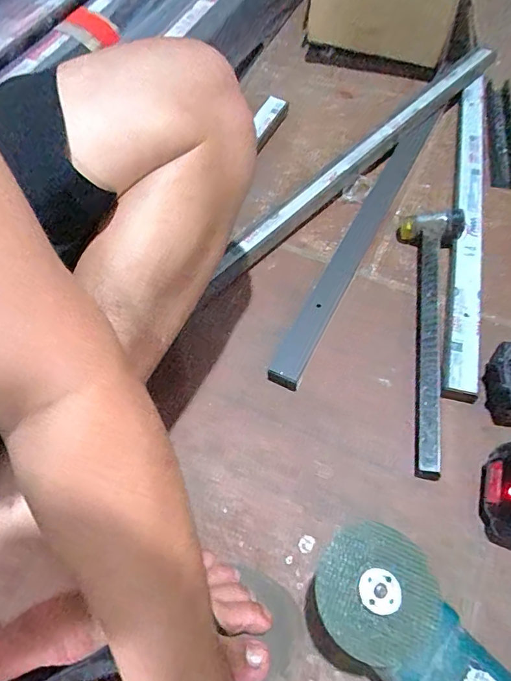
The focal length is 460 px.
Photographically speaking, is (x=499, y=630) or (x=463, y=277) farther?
(x=463, y=277)

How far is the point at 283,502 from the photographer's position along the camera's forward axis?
1.521 ft

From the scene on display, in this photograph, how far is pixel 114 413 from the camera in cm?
25.2

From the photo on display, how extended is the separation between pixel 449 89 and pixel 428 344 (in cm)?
51.7

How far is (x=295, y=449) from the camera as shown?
1.618 feet

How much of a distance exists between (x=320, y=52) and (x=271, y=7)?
0.655ft

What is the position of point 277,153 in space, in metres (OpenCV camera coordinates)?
(0.038, -0.315, 0.781)

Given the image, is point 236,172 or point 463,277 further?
point 463,277

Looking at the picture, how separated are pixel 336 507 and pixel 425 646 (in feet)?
0.48

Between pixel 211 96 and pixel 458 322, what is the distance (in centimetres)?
36.6

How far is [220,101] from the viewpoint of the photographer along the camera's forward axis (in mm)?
371

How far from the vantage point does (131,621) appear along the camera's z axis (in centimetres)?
27.0

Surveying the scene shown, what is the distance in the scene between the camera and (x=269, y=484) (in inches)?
18.64

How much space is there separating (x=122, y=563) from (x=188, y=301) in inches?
8.28

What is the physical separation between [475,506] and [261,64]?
853 millimetres

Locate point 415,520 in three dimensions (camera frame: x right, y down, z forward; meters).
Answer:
(0.156, 0.175, 0.450)

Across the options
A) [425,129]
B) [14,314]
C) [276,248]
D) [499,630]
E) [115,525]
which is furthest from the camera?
[425,129]

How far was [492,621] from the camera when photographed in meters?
0.41

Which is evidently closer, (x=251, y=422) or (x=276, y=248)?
(x=251, y=422)

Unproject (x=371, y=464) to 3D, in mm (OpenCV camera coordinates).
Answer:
(121, 128, 481)

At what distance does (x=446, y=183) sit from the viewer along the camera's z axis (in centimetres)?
68.4

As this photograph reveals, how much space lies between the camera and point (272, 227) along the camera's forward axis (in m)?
0.62

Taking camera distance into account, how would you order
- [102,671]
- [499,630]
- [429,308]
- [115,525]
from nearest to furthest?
[115,525] → [102,671] → [499,630] → [429,308]
